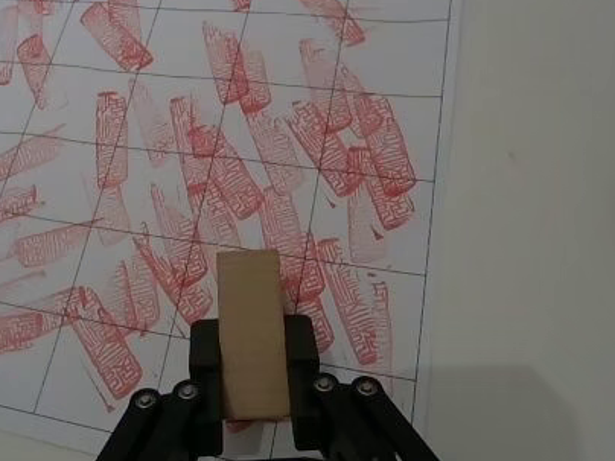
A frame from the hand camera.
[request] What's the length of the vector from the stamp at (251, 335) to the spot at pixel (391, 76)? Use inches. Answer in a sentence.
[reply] Taking depth into account, the stamp at (251, 335) and the spot at pixel (391, 76) are 4.6 inches apart.
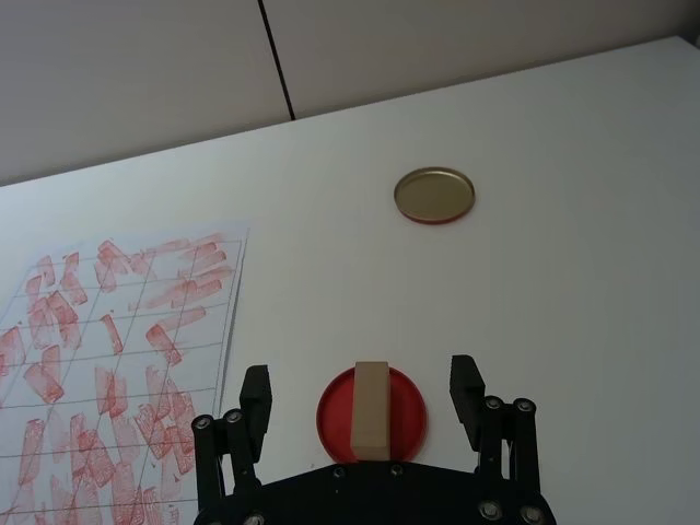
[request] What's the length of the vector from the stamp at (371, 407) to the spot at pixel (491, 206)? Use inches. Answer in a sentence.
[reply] Taking depth into account, the stamp at (371, 407) and the spot at pixel (491, 206) are 8.3 inches apart.
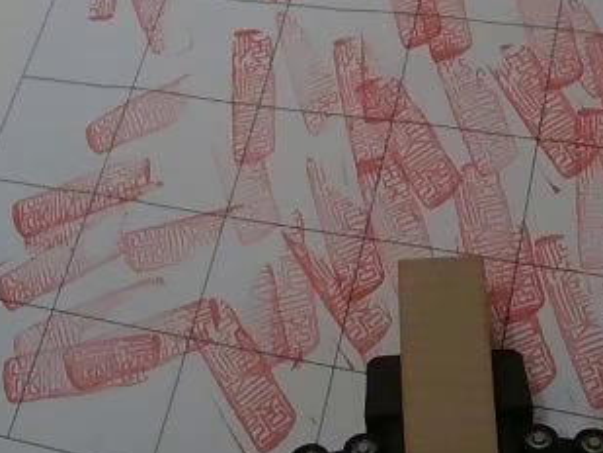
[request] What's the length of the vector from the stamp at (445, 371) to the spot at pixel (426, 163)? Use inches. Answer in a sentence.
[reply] Taking depth into account, the stamp at (445, 371) and the spot at pixel (426, 163) are 2.5 inches apart.
